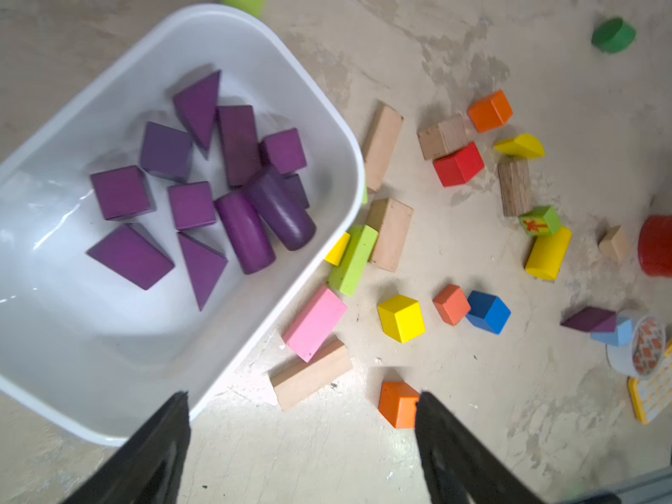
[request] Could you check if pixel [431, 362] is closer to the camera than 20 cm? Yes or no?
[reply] no
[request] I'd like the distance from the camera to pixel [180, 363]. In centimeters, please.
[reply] Roughly 21.1 cm from the viewpoint.
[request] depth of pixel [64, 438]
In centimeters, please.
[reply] 19.2 cm.
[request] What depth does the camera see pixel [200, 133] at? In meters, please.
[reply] About 0.189 m.
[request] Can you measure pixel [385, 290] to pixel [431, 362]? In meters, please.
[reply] 0.099 m
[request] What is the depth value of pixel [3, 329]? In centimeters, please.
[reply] Maybe 14.5 cm.
